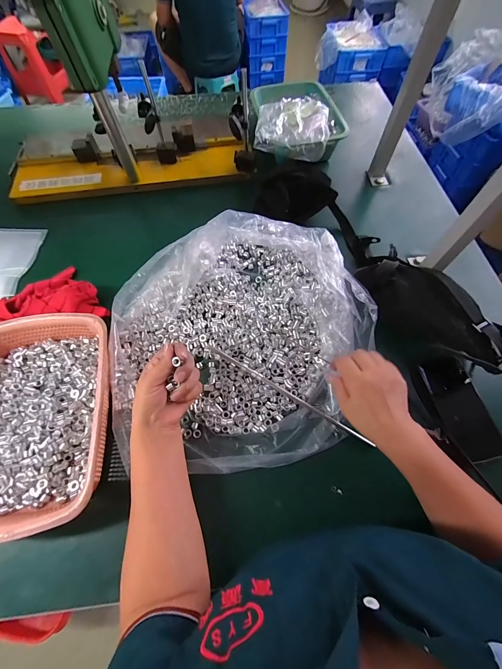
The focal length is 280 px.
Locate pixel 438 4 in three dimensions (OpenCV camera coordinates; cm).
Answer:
(29.2, -51.2, 43.3)

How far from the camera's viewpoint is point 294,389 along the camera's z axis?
463 mm

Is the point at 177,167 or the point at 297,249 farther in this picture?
the point at 177,167

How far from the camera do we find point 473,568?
23.4 cm

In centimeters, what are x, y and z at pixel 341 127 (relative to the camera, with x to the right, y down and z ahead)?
(21.8, -49.8, 67.2)

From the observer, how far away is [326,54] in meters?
1.588

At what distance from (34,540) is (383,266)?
648 millimetres

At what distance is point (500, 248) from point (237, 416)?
1.484 m

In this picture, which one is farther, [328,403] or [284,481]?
[328,403]

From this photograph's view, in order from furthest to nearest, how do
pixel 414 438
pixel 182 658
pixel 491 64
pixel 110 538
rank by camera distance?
pixel 491 64, pixel 110 538, pixel 414 438, pixel 182 658

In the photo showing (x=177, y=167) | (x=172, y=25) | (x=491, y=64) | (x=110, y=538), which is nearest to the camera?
(x=110, y=538)

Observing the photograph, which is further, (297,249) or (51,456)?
(297,249)

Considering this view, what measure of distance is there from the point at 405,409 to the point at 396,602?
21.1 cm

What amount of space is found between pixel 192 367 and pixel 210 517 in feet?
0.672

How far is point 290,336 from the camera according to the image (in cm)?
49.4

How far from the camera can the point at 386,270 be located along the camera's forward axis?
47.9 centimetres

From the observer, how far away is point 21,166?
68.3 cm

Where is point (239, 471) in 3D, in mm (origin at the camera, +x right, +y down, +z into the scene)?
(-17, 199, 407)

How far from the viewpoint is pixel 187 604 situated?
30.8cm

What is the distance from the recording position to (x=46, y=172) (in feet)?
2.232

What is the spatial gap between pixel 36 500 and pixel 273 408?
0.355 meters

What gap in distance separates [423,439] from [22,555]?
53.6 cm

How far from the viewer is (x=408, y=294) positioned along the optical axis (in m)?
0.477
